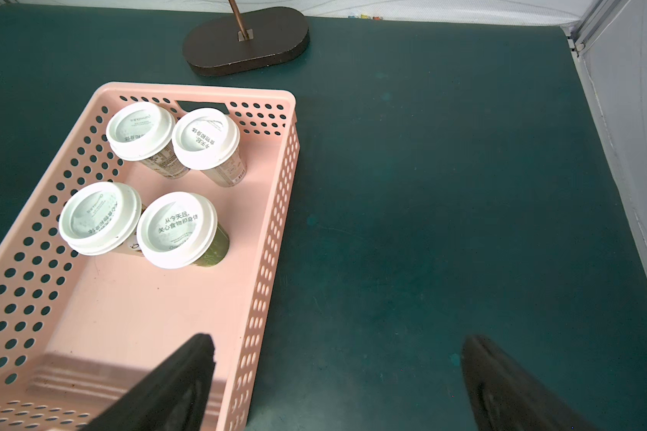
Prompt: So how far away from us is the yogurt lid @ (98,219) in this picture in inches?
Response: roughly 10.5 inches

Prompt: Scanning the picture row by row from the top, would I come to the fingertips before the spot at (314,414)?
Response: yes

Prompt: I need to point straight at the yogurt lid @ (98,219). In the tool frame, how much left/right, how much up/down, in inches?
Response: 9.6 inches left / 1.8 inches down

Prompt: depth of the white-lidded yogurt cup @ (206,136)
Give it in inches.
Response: roughly 11.9 inches

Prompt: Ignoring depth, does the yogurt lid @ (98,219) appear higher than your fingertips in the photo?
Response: yes

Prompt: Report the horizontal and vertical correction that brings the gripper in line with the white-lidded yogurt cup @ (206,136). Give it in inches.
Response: 5.9 inches left / 0.7 inches up

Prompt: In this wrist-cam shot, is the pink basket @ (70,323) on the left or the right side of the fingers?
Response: left

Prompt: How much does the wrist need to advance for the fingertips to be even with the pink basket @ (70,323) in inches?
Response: roughly 5.5 inches

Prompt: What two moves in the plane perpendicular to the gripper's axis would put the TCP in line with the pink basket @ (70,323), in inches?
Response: 11.8 inches left / 6.1 inches down

